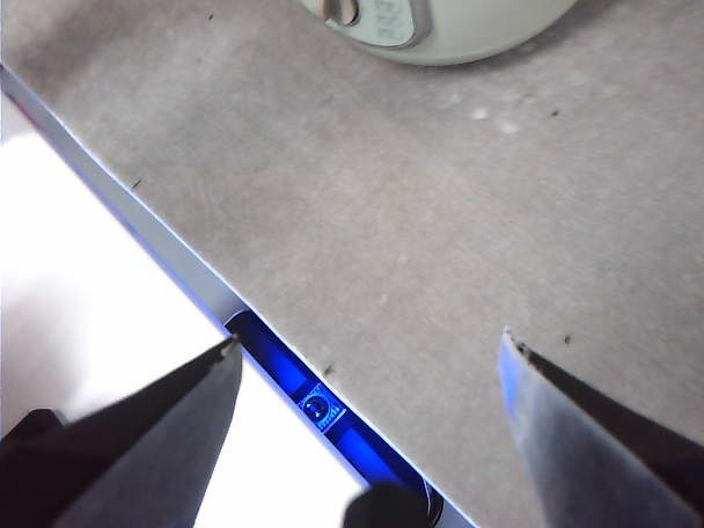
Is the knob at <332, 0> still farther away than 0.11 m along the line the tool tip is pointing?
1) Yes 2) No
=> 1
The knob at <332, 0> on the left side of the tool?
1) No 2) Yes
=> 2
